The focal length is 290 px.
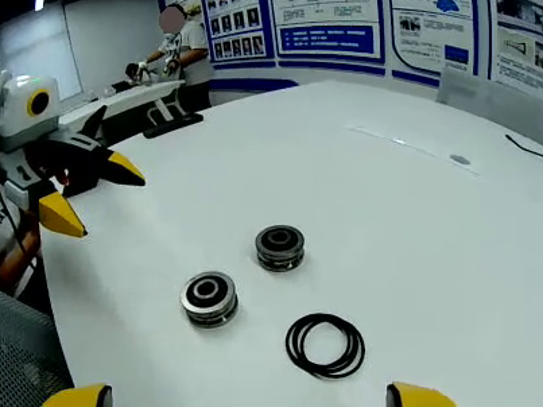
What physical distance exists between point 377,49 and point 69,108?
3.756 metres

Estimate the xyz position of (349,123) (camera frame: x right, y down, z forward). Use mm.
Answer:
(169, -178, 589)

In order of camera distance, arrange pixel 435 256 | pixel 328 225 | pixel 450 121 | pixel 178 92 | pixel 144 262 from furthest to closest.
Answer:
pixel 178 92 → pixel 450 121 → pixel 328 225 → pixel 144 262 → pixel 435 256

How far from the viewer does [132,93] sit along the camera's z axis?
1.921 meters

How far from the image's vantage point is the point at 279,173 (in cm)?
38.9

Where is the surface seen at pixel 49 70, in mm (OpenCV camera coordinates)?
(-2925, -2036, 2730)

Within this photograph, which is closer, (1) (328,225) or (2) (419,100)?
(1) (328,225)

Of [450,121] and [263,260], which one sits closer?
[263,260]

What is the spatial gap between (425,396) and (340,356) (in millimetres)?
89

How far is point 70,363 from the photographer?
154 mm

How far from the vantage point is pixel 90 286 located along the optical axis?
0.748 ft

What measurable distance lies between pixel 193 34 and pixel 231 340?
7.464 ft

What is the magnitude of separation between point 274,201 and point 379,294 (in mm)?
164

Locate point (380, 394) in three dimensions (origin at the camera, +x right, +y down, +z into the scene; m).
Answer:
(0.069, 0.110, 0.134)

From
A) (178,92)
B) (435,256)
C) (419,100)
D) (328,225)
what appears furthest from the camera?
(178,92)

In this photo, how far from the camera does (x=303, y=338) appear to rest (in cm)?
17.2

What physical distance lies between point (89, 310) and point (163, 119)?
6.798 ft

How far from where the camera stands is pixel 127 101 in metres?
1.782

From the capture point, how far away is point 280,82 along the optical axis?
275.1 centimetres

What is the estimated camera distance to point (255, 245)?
0.859 feet

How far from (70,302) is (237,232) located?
0.182 metres

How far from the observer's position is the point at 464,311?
0.581ft

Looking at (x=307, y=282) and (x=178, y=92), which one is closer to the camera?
(x=307, y=282)
